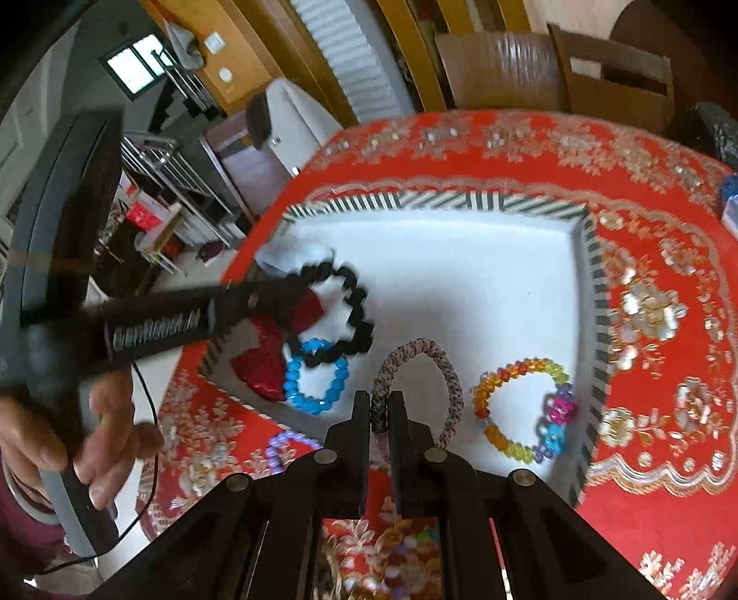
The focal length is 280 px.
[request] Let me know the depth of the point at (420, 315). (in m) Digits only.
[reply] 0.224
[request] distance camera the point at (185, 273)
(in m) Digits only.
[reply] 2.226
[request] How far is the point at (171, 486) from me, looking through this camera? (in m) Digits only.
[reply] 0.241
[request] Is the point at (500, 403) further back in the scene than the point at (421, 238)?
[reply] nope
